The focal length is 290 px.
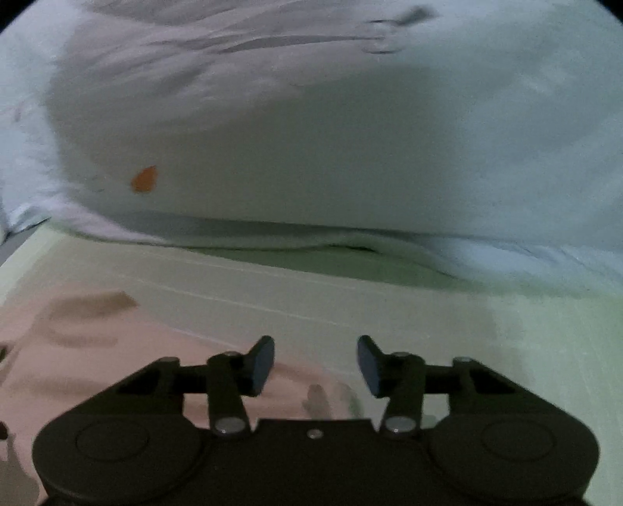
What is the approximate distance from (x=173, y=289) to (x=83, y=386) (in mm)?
131

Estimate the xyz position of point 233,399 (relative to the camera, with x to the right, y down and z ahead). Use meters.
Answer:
(-0.021, 0.032, 0.065)

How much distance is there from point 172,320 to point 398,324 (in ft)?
0.633

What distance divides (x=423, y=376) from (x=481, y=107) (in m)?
0.183

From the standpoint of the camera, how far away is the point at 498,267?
25.7 centimetres

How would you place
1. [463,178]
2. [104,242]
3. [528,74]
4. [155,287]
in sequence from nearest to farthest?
[528,74]
[463,178]
[155,287]
[104,242]

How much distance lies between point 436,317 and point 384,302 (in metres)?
0.047

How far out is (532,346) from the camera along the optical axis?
197 millimetres

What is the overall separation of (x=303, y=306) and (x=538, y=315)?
22.9 cm

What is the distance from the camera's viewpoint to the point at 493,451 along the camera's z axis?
1.61 inches

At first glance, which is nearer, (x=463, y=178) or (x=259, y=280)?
(x=463, y=178)

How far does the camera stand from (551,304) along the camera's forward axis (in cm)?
23.0

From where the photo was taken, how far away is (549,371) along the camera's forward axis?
0.574 ft

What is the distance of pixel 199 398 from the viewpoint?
0.161m

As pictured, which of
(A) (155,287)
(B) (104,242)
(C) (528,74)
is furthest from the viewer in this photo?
(B) (104,242)

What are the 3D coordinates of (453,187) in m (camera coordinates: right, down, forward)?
(0.108, -0.067, 0.209)

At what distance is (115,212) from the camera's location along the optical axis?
0.884 feet

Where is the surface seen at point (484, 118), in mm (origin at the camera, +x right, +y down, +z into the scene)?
(118, -107, 160)

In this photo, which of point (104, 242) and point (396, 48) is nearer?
point (396, 48)

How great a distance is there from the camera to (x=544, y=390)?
0.536ft

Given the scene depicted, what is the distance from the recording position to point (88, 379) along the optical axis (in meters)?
0.174

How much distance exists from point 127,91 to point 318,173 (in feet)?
0.593
